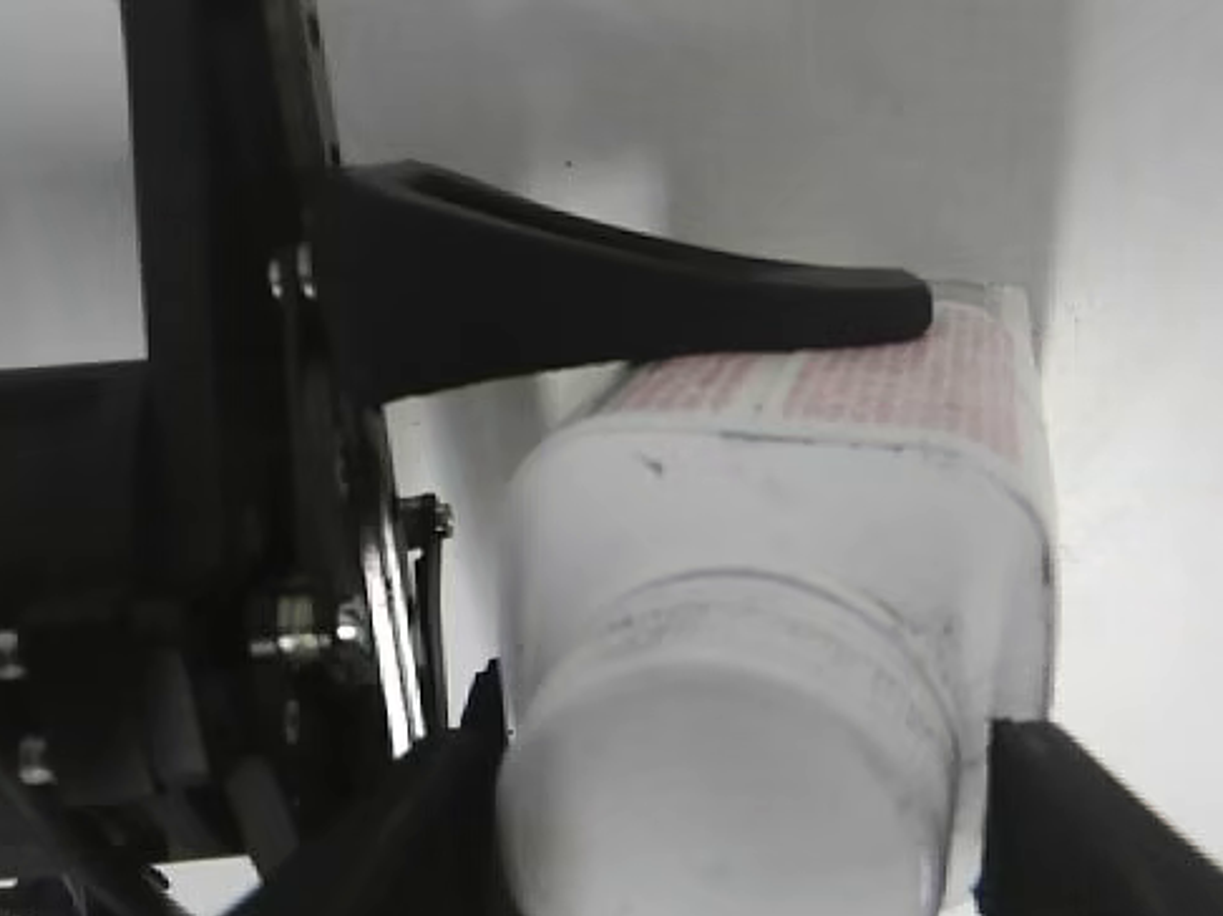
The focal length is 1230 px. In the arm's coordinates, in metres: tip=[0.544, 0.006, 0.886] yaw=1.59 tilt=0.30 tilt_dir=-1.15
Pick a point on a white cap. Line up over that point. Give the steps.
White cap: pixel (731, 869)
Going straight down, the gripper lands at: (736, 816)
Gap right in the picture ≈ 0.005 m
Gap up in the picture ≈ 0.014 m (as if seen from straight overhead; perspective puts the point's pixel below the landing spot)
Picture right, in the arm's axes = (cos(yaw), sin(yaw)) = (cos(1.59), sin(1.59)) = (-0.019, 1.000)
Picture up, in the arm's axes = (-sin(yaw), cos(yaw)) = (-1.000, -0.019)
Move = gap right * picture right + gap up * picture up = 0.005 * (-0.019, 1.000) + 0.014 * (-1.000, -0.019) = (-0.014, 0.005) m
Goal = tip + move = (0.544, 0.006) + (-0.014, 0.005) = (0.530, 0.011) m
Length of the move = sqrt((-0.014)^2 + 0.005^2) = 0.015 m
Lined up before moving (within 0.02 m)? 0.015 < 0.02, so yes
